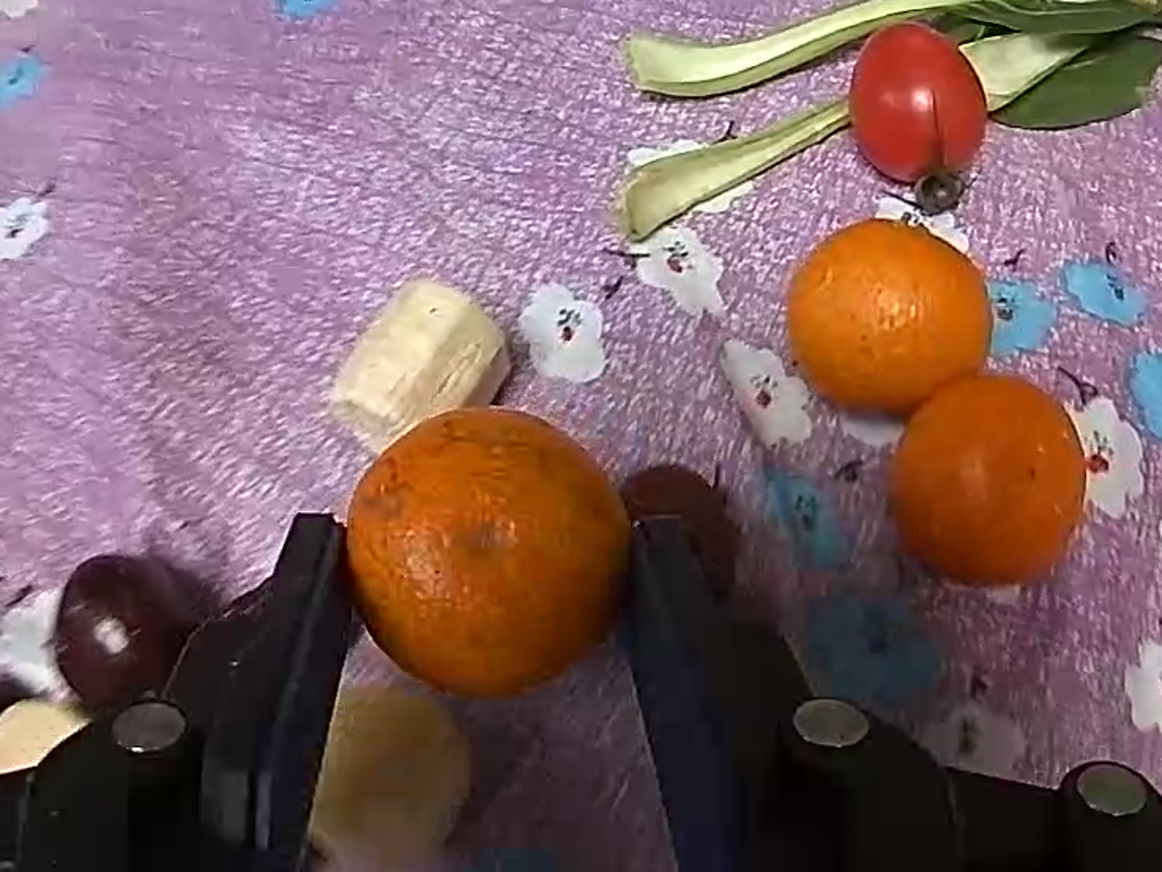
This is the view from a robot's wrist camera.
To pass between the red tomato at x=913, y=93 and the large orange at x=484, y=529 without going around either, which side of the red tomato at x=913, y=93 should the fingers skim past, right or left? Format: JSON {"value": "left"}
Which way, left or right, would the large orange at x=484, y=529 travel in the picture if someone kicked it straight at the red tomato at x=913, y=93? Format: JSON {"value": "right"}
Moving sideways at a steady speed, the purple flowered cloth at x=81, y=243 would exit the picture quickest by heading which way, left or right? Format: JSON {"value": "left"}
